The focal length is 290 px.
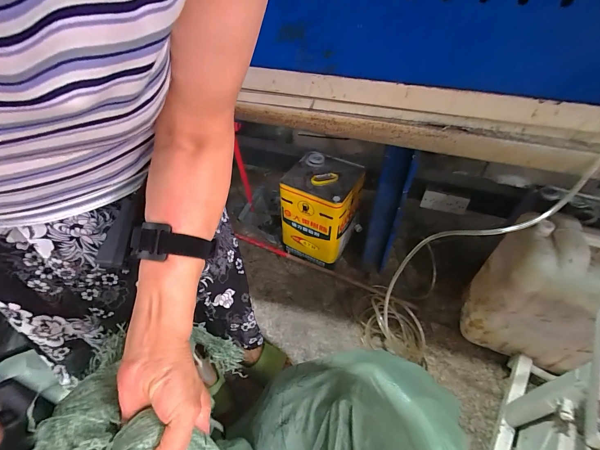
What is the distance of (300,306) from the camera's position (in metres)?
1.008

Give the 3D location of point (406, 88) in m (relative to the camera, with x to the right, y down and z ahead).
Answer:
(0.172, -0.221, 0.469)

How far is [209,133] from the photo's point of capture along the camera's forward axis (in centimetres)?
27.4

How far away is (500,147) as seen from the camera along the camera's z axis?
0.464 meters

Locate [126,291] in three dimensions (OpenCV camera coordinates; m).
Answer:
(-0.251, 0.095, 0.420)

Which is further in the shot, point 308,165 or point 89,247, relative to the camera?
point 308,165

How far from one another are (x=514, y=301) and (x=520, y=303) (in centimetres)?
2.2

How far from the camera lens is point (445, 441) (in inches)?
21.37

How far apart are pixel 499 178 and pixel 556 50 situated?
1269 millimetres

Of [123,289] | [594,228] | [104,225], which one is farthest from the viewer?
[594,228]

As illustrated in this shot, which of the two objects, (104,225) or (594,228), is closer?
(104,225)

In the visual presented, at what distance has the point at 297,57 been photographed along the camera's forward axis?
0.503 metres

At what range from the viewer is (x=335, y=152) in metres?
1.627

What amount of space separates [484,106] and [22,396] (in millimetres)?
647

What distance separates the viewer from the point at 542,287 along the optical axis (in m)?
0.632

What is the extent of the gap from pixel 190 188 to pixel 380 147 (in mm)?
1294

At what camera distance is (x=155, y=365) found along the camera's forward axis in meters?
0.250

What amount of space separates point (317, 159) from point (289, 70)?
1.682ft

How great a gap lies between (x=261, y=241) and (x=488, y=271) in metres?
0.802

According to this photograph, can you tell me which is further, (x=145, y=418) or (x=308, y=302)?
(x=308, y=302)

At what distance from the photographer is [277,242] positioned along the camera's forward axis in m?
1.196

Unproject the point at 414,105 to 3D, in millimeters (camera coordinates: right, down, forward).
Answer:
(187, -195, 473)

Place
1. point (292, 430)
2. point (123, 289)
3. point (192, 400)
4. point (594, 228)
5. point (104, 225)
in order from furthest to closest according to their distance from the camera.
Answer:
point (594, 228) → point (292, 430) → point (123, 289) → point (104, 225) → point (192, 400)
